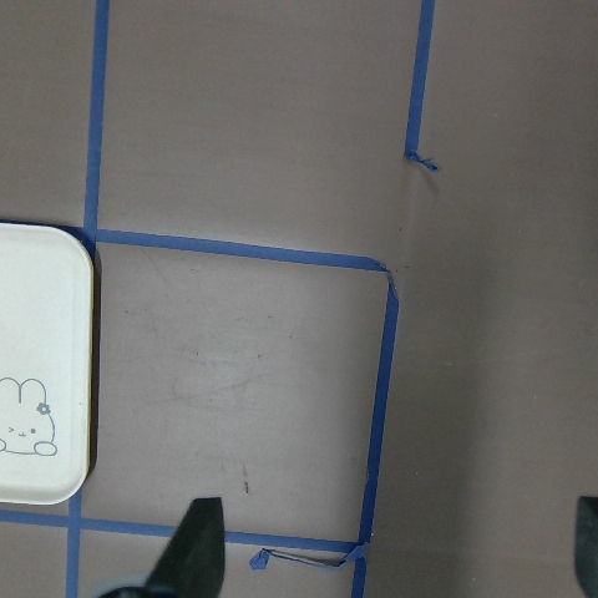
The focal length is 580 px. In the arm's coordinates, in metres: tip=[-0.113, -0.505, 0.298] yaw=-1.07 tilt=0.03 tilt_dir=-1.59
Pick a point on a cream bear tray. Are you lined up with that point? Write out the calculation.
Cream bear tray: pixel (24, 274)
Going straight down, the gripper lands at: (368, 328)
Gap right in the picture ≈ -0.268 m
Gap up in the picture ≈ 0.048 m
Picture right, in the arm's axes = (cos(yaw), sin(yaw)) = (cos(-1.07), sin(-1.07)) = (0.480, -0.877)
Picture up, in the arm's axes = (-sin(yaw), cos(yaw)) = (0.877, 0.480)
Move = gap right · picture right + gap up · picture up = -0.268 · (0.480, -0.877) + 0.048 · (0.877, 0.480) = (-0.087, 0.258) m
New position = tip + move = (-0.113, -0.505) + (-0.087, 0.258) = (-0.200, -0.247) m
Length of the move = √((-0.087)² + 0.258²) = 0.272 m
Lined up (within 0.02 m)? 0.272 ≥ 0.02, so no
